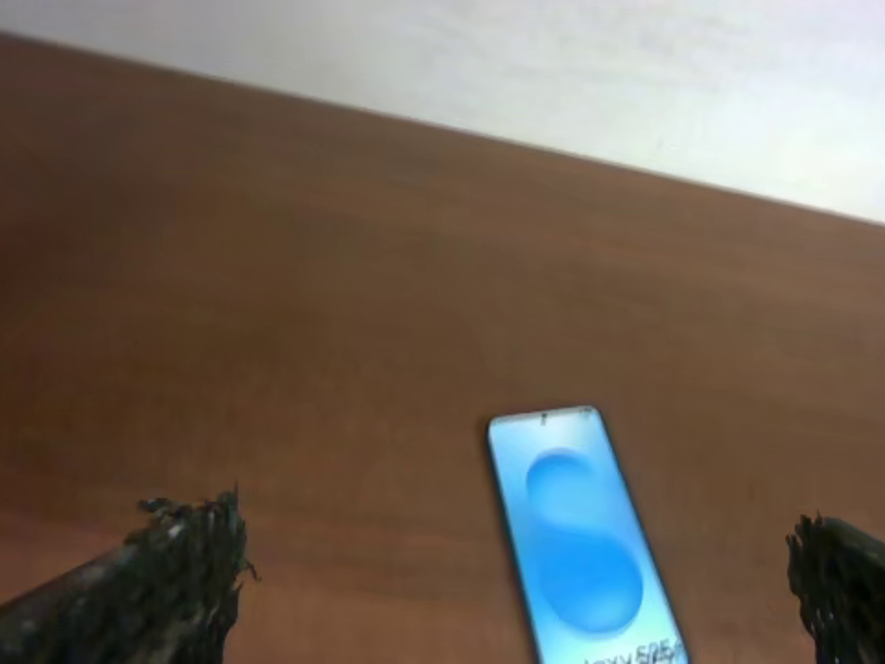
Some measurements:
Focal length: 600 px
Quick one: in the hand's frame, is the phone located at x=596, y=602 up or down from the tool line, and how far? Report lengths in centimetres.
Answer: Down 18.7cm.
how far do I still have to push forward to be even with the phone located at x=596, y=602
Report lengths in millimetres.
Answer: 144mm.
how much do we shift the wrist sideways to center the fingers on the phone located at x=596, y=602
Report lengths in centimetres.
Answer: Right 3.4cm.
